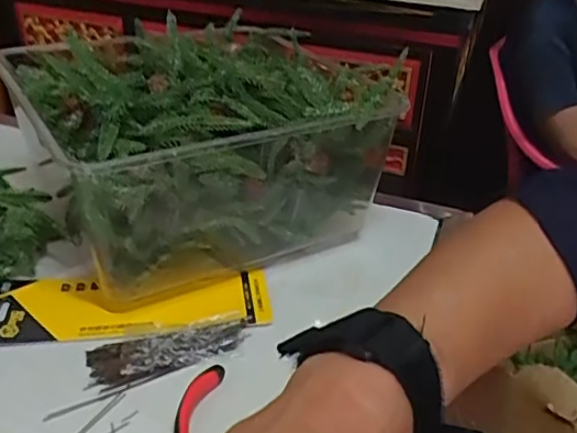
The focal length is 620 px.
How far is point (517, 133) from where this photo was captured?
1.466 metres

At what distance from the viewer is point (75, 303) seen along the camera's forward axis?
19.97 inches

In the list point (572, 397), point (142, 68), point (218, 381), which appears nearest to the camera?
point (218, 381)

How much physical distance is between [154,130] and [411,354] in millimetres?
322

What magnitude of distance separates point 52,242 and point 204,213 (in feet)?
0.551

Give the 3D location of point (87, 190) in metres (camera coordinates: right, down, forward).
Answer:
(-0.144, -0.018, 0.448)

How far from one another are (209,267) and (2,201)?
182 mm

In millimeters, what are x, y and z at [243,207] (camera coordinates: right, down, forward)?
(-37, -8, 517)

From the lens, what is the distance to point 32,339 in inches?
18.63

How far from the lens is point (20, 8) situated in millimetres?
1186

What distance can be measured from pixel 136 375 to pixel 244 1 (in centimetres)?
74.7

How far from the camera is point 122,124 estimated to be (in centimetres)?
50.6

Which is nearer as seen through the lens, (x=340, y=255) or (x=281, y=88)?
(x=281, y=88)

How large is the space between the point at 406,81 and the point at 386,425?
93.5 cm

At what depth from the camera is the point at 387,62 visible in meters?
1.043

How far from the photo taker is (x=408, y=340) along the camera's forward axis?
0.229 meters

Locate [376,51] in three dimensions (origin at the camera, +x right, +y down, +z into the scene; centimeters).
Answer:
(14.6, -27.5, 102.9)

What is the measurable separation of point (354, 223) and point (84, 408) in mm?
307

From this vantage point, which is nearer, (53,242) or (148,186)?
(148,186)

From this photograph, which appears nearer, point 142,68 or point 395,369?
point 395,369

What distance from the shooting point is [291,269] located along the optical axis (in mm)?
556

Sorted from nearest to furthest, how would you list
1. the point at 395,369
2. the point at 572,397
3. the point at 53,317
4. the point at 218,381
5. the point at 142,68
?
the point at 395,369, the point at 218,381, the point at 53,317, the point at 142,68, the point at 572,397

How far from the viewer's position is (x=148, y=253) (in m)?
0.490
